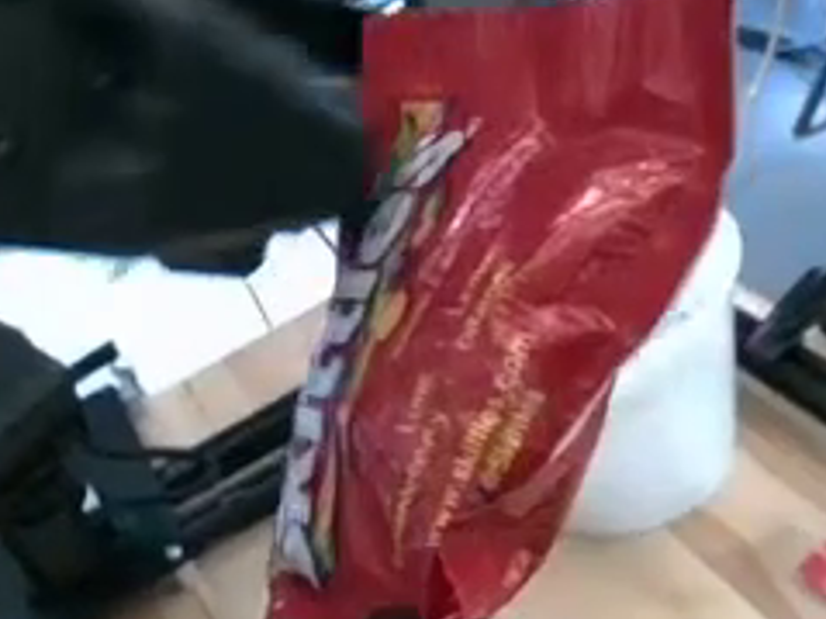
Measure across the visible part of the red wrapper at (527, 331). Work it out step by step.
Physical size ≈ 3.1 cm
Endpoints: (331, 296), (634, 351)
Size in the image = √((634 - 331)² + (351 - 296)²) = 308 px
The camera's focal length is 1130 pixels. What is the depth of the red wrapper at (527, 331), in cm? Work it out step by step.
Depth = focal length × physical size / size in the image = 1130 × 3.1 / 308 = 11.4 cm
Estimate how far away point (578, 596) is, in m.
0.522
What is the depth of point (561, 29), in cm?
10.2
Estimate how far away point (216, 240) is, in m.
0.153
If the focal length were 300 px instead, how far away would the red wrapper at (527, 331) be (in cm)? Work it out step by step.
Depth = focal length × physical size / size in the image = 300 × 3.1 / 308 = 3.0 cm
